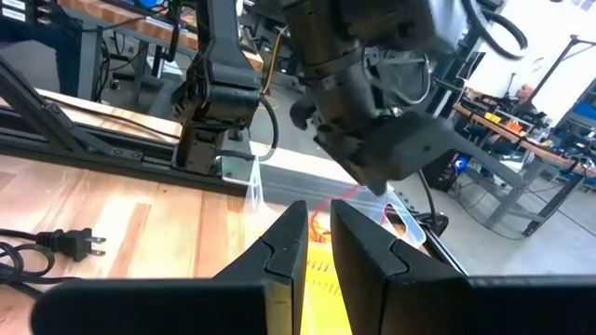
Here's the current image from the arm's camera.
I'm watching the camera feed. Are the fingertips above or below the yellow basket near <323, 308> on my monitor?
above
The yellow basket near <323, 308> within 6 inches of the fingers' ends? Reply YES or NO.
NO
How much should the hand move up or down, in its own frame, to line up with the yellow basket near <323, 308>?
down: 7.2 inches
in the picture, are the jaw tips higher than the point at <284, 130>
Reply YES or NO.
NO
